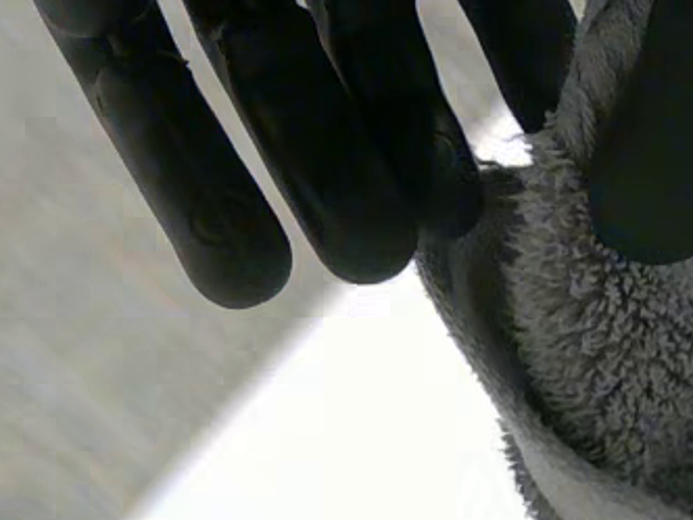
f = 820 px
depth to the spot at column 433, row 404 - 19.9 inches
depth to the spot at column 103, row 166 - 28.0 inches
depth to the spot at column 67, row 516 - 29.8 inches
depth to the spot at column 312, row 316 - 30.6 inches
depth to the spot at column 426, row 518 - 17.0 inches
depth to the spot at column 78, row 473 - 29.6 inches
